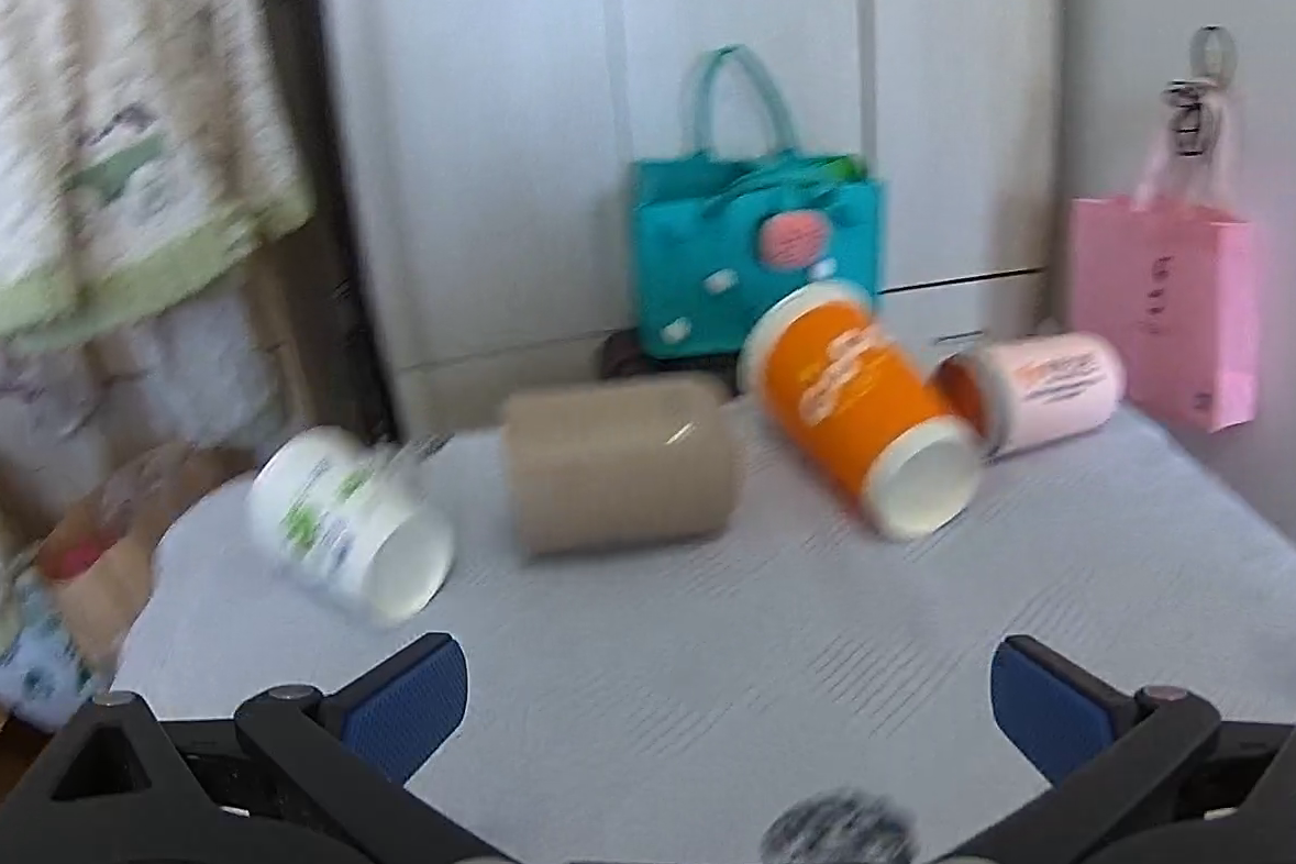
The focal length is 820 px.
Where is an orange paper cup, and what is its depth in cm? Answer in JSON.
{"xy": [841, 388], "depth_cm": 40.3}
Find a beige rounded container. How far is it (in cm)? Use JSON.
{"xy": [621, 463], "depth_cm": 35.6}
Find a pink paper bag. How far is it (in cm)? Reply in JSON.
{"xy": [1164, 269], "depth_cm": 93.0}
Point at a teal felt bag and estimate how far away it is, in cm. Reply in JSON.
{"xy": [724, 235], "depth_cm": 89.2}
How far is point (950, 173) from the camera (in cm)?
115.9
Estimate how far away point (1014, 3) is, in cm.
105.5
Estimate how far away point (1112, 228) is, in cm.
100.0
